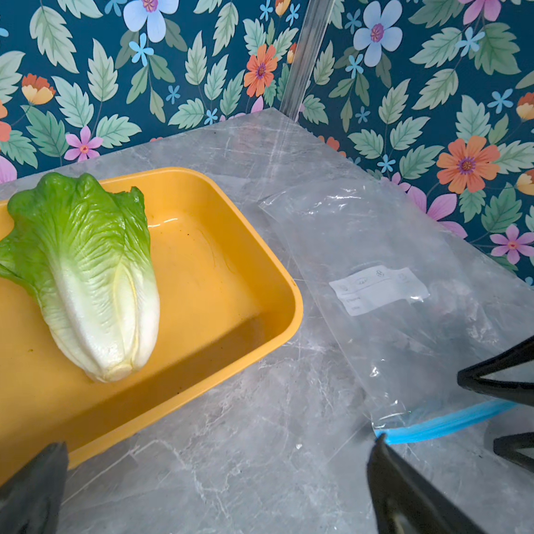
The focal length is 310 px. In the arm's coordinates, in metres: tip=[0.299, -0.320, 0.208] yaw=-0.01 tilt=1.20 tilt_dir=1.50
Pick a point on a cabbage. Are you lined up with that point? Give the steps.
Cabbage: at (74, 251)
Spot straight below the gripper: (185, 529)
Offset right in the picture ≈ -0.113 m
Offset up in the picture ≈ 0.168 m
Picture right, in the arm's axes = (cos(yaw), sin(yaw)) = (cos(-0.01), sin(-0.01)) = (1.000, -0.010)
Picture up, in the arm's axes = (-sin(yaw), cos(yaw)) = (0.010, 1.000)
Move = offset right × picture right + offset up × picture up = -0.113 × (1.000, -0.010) + 0.168 × (0.010, 1.000) = (-0.111, 0.169) m
Target = tip + move = (0.299, -0.320) + (-0.111, 0.169) = (0.188, -0.151) m
Length of the move = √((-0.111)² + 0.169²) = 0.202 m
Lined up (within 0.02 m)? 0.202 ≥ 0.02, so no
